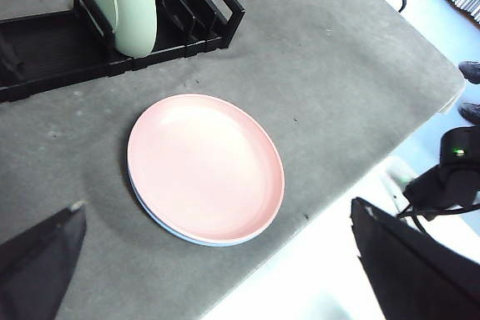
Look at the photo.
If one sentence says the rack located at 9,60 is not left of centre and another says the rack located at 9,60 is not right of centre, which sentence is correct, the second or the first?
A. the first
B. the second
B. the second
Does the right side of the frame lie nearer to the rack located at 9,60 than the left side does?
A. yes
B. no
B. no
